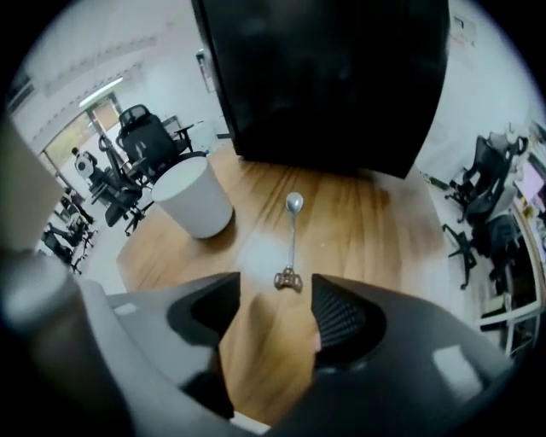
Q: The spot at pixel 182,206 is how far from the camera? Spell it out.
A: Thirteen centimetres
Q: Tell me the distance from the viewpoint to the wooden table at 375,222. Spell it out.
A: Seventeen centimetres
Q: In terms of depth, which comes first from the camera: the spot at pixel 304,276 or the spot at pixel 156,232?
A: The spot at pixel 304,276
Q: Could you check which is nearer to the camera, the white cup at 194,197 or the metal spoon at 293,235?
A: The white cup
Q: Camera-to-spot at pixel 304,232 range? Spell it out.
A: Seventeen centimetres
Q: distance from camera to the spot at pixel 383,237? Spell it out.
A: Fifteen centimetres
